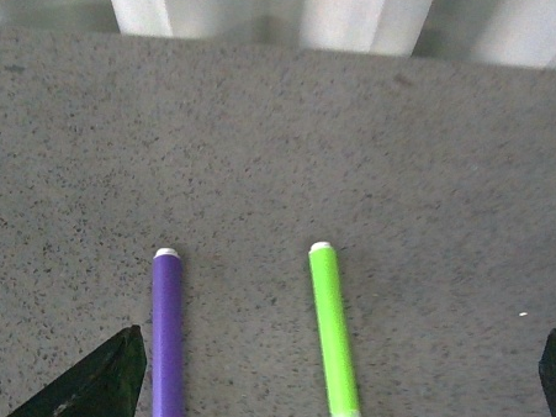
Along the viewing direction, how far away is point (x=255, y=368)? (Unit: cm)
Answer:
26.8cm.
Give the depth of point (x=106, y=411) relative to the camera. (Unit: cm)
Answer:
8.1cm.
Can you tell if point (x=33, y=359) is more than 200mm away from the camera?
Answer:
Yes.
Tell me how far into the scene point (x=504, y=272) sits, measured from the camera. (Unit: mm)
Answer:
309mm.
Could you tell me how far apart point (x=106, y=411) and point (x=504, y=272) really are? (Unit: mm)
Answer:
287mm.
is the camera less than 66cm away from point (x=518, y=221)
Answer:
Yes.
